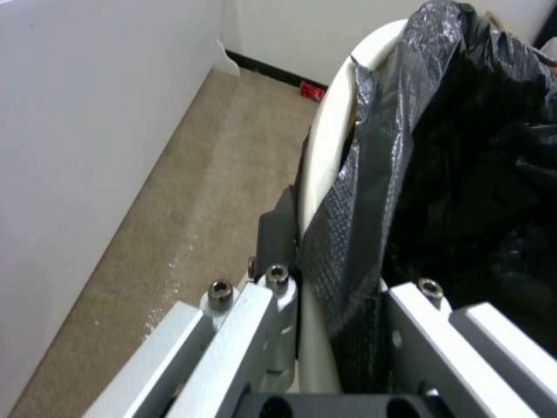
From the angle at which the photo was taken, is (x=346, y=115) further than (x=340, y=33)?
No

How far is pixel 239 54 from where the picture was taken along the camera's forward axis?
4.681 feet

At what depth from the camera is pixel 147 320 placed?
56.5 cm

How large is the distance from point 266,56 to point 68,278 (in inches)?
46.86

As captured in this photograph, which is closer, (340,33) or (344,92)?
(344,92)

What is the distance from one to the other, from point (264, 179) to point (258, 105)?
0.388 meters

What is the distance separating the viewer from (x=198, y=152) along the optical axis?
92.3 cm

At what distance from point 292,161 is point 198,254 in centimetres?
47.0

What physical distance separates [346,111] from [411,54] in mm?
39

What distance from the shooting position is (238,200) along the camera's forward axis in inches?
33.38

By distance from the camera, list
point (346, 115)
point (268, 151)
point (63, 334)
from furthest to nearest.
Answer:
point (268, 151)
point (63, 334)
point (346, 115)

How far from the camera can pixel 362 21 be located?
133.0 cm

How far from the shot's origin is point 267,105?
1.249 meters

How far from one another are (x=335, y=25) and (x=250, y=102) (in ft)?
1.670

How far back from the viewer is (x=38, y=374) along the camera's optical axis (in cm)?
44.7

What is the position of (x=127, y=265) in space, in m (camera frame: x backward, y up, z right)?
(-0.610, -0.097, -0.324)

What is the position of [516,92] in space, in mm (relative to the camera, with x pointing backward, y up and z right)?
(-162, 49, 137)

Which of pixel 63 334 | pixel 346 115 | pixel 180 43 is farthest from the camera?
pixel 180 43

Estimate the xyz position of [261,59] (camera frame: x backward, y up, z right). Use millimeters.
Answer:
(-1428, 552, -81)

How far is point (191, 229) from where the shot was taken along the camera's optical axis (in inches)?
28.88

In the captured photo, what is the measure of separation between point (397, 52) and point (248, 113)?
42.15 inches

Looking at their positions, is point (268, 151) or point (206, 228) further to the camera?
point (268, 151)

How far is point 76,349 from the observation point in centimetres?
48.6
